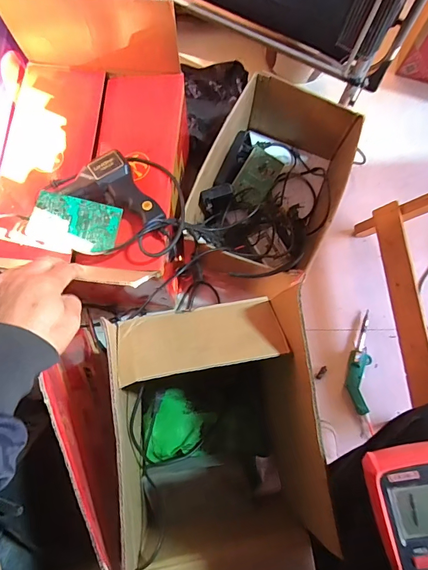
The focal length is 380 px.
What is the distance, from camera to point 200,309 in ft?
1.824

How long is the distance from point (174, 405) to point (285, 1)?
77.7 centimetres

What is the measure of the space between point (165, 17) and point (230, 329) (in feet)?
1.545

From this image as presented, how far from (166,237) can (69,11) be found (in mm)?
365

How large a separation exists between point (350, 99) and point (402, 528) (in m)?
0.795

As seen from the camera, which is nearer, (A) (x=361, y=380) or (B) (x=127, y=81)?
(B) (x=127, y=81)

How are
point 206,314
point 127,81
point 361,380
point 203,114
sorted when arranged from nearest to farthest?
point 206,314 → point 127,81 → point 361,380 → point 203,114

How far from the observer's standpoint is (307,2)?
69.3cm

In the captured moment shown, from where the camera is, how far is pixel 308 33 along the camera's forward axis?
72.6 cm

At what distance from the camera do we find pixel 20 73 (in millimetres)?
682

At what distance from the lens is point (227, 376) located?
71.7 centimetres

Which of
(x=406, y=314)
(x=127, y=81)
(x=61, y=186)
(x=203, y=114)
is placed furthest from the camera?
(x=203, y=114)

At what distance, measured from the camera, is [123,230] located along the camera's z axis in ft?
1.983

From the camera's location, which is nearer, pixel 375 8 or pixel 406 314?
pixel 375 8

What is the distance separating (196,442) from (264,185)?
0.561 meters

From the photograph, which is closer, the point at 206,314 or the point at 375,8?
the point at 206,314

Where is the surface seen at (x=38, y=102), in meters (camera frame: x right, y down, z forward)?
(-0.306, -0.317, 0.656)

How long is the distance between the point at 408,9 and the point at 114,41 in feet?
1.700

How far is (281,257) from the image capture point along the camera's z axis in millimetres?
804

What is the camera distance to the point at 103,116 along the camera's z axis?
0.666 meters

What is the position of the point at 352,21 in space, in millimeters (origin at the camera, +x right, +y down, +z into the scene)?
(244, -465, 664)

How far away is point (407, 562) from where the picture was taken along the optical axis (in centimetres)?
27.0

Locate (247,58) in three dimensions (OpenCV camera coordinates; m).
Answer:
(0.091, -0.618, 1.027)
